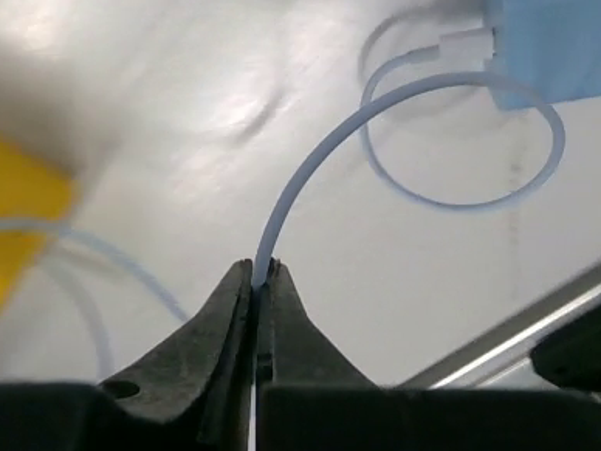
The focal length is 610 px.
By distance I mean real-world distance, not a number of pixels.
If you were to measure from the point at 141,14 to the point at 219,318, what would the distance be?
5.04 inches

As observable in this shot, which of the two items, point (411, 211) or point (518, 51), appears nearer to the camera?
point (518, 51)

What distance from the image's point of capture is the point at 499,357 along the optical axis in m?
0.310

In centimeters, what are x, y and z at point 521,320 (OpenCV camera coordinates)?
(10.4, 4.5, 29.3)

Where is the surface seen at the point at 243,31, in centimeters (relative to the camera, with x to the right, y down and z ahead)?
(-1.9, -6.4, 20.0)

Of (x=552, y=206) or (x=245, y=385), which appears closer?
(x=245, y=385)

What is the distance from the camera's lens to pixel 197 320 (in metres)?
0.108

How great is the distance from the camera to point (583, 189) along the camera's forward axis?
0.791 ft

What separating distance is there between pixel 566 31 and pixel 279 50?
0.292 feet

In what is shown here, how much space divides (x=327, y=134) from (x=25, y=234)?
11.3 cm

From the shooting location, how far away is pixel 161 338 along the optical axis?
1.006 ft

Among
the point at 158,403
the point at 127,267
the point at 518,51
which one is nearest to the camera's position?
the point at 158,403

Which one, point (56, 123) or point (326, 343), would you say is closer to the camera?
point (326, 343)

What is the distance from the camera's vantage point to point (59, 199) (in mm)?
228

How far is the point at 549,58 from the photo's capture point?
0.184m

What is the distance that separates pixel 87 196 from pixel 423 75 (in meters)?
0.140

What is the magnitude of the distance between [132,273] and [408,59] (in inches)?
6.08

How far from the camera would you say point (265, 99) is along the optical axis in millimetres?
216

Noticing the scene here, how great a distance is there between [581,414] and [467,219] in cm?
22.5

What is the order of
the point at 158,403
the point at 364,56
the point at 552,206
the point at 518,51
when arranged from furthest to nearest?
the point at 552,206 → the point at 364,56 → the point at 518,51 → the point at 158,403

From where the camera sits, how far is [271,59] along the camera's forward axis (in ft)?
0.676

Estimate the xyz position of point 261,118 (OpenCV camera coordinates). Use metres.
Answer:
(-0.015, -0.039, 0.221)

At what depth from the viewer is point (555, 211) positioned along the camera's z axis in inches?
9.80
